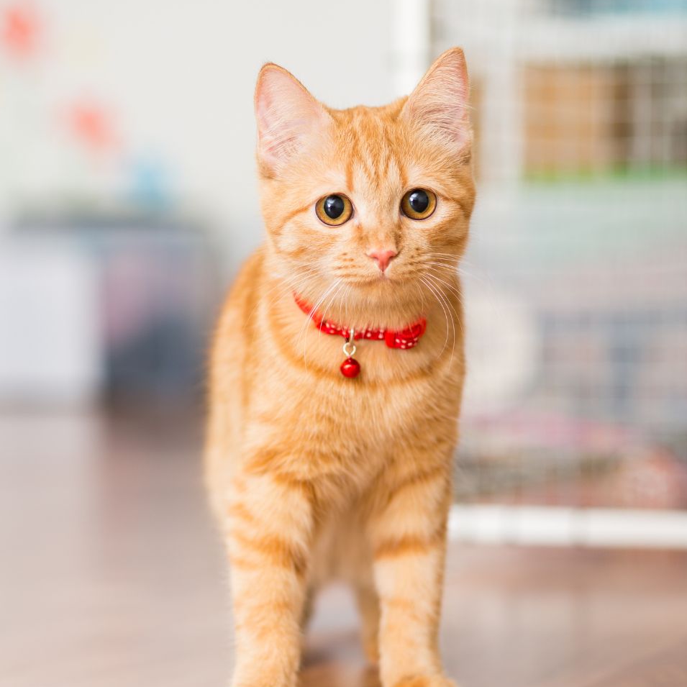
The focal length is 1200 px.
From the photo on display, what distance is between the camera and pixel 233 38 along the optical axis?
5480 millimetres

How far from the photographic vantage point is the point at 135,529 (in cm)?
236

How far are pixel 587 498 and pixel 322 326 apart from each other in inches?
48.1

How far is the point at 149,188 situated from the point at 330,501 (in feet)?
14.5

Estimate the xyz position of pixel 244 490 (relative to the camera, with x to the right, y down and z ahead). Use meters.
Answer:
(-0.10, 0.16, 1.26)

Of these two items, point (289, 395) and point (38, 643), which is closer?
point (289, 395)

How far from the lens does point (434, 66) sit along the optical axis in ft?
4.12

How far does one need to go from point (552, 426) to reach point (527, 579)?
520 millimetres

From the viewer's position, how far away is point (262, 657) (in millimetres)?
1222

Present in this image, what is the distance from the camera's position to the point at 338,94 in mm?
5330

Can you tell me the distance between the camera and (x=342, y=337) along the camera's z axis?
1250mm

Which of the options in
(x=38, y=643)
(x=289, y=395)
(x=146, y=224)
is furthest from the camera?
(x=146, y=224)

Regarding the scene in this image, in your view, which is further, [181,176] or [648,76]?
[181,176]

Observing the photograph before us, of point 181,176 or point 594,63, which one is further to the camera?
point 181,176

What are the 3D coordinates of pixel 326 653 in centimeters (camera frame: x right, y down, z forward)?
(-2, 40, 154)

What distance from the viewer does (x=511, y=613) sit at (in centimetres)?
173

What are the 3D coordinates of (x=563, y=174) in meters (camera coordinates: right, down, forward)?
(0.45, -0.34, 2.45)

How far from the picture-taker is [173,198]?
219 inches

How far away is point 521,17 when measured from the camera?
235cm

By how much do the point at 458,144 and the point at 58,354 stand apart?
3875 millimetres

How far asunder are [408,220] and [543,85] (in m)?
1.35

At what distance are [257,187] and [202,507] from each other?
1.41m

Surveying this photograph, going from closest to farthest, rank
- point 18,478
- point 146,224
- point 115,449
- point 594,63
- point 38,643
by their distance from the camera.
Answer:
1. point 38,643
2. point 594,63
3. point 18,478
4. point 115,449
5. point 146,224
